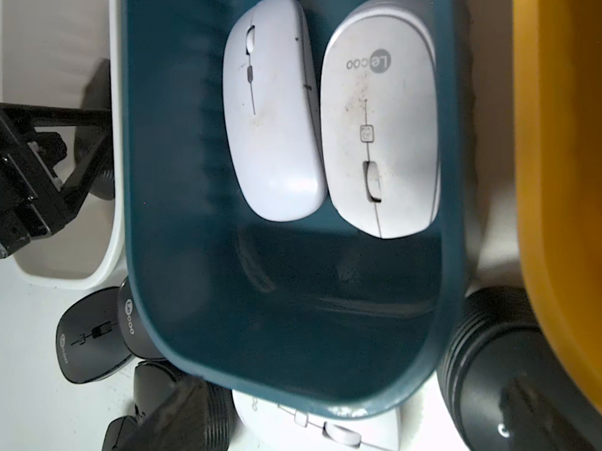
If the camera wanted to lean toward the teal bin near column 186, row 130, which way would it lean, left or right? left
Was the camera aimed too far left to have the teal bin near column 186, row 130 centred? no
